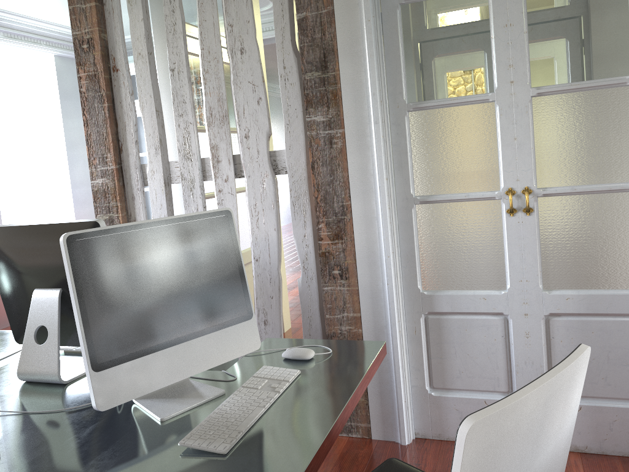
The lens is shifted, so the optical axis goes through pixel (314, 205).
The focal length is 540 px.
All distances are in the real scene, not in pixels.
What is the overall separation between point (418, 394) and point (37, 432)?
1685 millimetres

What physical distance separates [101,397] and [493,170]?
5.72ft

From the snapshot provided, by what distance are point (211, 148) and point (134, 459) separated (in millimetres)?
1785

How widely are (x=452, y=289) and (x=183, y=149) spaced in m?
1.50

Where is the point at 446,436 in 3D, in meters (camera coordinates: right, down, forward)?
(0.60, 1.06, 2.49)

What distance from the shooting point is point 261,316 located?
9.01 ft

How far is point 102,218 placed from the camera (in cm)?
296

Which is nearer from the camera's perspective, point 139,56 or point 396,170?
point 396,170

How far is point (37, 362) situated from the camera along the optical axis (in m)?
1.64

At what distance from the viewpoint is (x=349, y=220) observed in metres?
2.49

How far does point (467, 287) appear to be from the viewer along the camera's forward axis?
94.4 inches

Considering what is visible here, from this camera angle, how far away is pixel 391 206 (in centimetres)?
241

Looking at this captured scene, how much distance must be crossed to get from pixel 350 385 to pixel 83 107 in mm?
2243

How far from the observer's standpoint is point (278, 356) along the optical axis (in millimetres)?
1701

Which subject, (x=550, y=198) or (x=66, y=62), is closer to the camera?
(x=550, y=198)

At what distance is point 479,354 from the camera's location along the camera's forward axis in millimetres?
2410

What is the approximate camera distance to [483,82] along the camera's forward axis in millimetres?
2285

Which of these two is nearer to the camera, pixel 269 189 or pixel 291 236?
pixel 269 189

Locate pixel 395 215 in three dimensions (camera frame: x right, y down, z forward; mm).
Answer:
(366, 44, 2445)

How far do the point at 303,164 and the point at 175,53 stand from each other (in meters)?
0.88

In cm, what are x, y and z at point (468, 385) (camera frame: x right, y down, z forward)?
(69, 81, 244)

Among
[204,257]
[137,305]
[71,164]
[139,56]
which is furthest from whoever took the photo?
[71,164]

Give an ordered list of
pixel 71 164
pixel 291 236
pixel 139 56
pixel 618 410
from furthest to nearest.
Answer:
pixel 291 236 → pixel 71 164 → pixel 139 56 → pixel 618 410
